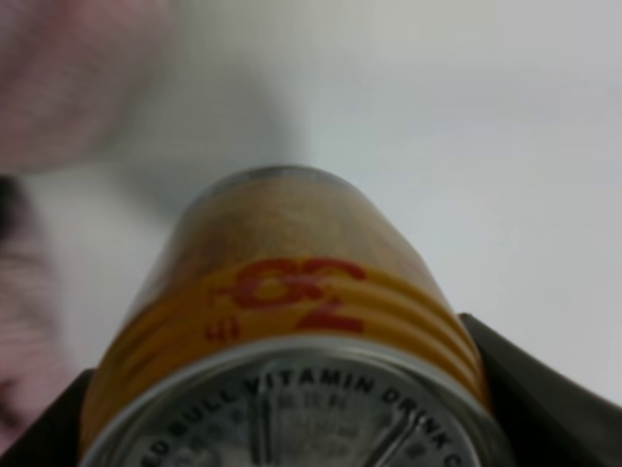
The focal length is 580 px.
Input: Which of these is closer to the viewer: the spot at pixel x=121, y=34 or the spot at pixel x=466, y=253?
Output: The spot at pixel x=121, y=34.
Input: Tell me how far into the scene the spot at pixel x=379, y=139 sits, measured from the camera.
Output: Approx. 189mm.
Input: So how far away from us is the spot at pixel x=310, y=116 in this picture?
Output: Approx. 186mm.
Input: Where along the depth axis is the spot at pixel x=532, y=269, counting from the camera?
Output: Approx. 204mm.
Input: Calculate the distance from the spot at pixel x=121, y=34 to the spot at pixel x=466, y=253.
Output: Approx. 130mm.
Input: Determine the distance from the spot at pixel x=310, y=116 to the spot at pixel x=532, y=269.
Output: Approx. 93mm.
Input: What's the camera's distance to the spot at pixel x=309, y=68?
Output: Approx. 181mm.
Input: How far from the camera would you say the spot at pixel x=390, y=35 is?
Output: Approx. 178mm.
